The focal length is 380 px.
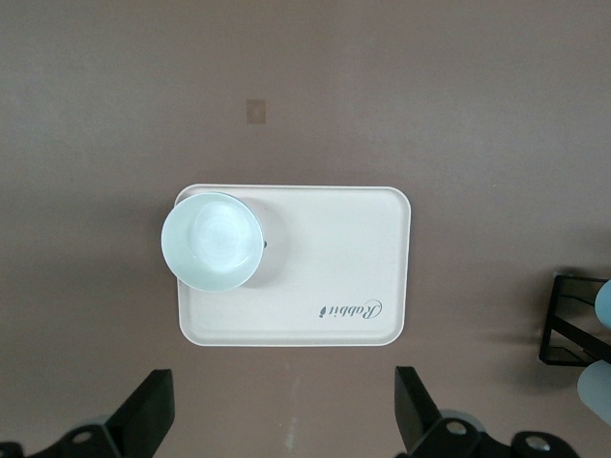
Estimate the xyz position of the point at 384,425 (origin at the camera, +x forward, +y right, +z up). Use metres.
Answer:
(0.550, 0.117, -0.293)

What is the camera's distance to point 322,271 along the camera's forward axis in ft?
1.664

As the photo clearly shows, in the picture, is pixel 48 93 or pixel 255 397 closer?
pixel 48 93

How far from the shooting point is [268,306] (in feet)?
1.687

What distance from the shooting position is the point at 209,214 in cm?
47.3

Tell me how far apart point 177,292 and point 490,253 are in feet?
1.415

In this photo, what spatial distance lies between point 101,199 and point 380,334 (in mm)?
415

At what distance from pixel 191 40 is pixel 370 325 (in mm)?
435

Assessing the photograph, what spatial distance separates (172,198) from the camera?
0.487 meters

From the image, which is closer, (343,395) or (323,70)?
(323,70)

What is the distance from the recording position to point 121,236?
0.494 metres

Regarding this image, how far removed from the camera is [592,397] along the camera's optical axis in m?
0.440

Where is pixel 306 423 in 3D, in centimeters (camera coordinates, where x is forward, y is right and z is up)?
(54.6, 0.2, -28.7)

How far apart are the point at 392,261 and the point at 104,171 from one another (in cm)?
39.4

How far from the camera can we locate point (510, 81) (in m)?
0.471

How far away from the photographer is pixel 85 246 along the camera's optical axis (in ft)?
1.625

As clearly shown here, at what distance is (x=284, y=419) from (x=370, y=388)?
0.134m

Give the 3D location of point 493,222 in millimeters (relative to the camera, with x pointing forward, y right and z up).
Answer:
(502, 255, 8)

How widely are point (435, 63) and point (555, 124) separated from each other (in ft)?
0.585

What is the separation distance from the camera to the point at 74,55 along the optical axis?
1.495 ft

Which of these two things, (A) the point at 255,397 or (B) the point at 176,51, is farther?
(A) the point at 255,397
